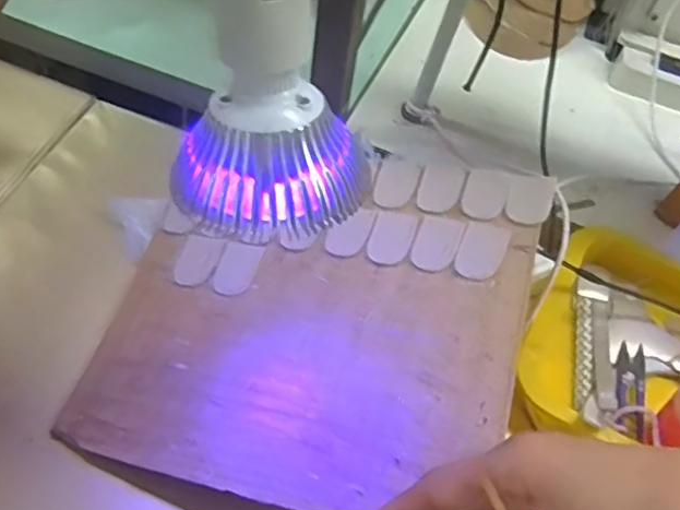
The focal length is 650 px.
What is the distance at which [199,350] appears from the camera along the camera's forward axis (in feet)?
1.553

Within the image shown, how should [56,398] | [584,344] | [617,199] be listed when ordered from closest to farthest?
[56,398]
[584,344]
[617,199]

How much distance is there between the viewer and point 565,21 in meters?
0.707

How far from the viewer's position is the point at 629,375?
0.524m

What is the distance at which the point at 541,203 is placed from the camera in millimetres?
482

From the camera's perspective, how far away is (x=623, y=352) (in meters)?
0.539

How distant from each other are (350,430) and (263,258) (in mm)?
157

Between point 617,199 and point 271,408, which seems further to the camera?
point 617,199

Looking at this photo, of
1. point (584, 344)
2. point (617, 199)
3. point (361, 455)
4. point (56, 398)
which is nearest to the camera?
point (361, 455)

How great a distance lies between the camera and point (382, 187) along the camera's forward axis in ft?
1.717

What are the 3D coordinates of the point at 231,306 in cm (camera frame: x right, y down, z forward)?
(-8.3, 4.0, 49.2)

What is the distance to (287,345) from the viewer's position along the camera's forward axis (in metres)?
0.465

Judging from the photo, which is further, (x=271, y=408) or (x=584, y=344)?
(x=584, y=344)

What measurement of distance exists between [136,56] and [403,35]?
312mm

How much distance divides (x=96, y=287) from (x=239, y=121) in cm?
31.2

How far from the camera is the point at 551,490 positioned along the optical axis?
230mm

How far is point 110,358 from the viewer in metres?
0.477

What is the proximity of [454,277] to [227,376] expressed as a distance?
6.98 inches

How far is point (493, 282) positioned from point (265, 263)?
0.570 feet

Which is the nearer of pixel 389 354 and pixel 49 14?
pixel 389 354

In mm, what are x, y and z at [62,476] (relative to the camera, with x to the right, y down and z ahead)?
(-191, 153, 438)

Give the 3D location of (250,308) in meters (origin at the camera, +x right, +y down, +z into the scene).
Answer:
(-0.068, 0.041, 0.488)

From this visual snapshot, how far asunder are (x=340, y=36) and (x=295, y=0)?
27.0 centimetres
